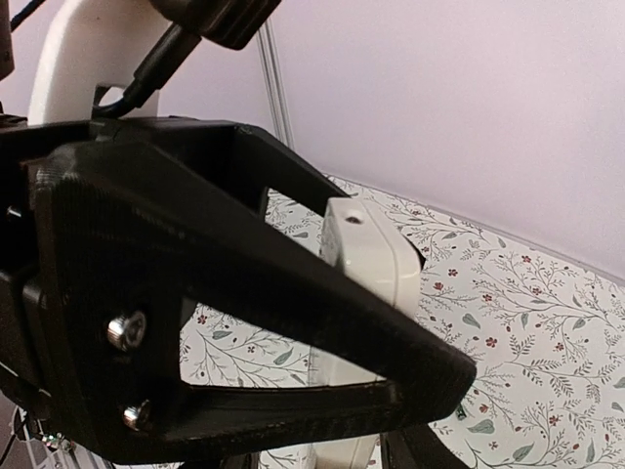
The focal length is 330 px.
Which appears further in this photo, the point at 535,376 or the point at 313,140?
the point at 313,140

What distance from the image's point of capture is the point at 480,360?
38.1 centimetres

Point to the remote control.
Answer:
(368, 256)

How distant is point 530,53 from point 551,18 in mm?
68

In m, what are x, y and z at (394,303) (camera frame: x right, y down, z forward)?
(0.015, 0.013, 0.060)

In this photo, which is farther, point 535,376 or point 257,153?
point 535,376

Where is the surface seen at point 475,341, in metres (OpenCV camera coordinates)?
(0.221, 0.148, 0.405)

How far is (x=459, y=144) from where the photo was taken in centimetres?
55.8

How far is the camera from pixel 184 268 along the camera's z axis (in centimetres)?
4.4

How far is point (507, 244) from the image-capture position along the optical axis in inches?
21.02

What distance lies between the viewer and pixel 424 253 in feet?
1.82

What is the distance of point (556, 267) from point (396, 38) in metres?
0.49

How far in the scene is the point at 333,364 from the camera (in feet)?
0.23

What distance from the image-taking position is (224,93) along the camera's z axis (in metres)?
0.71

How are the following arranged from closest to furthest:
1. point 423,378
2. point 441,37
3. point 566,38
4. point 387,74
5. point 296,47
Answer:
1. point 423,378
2. point 566,38
3. point 441,37
4. point 387,74
5. point 296,47

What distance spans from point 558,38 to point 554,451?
0.55m

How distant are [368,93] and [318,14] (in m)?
0.20

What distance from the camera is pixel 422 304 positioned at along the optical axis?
18.58 inches
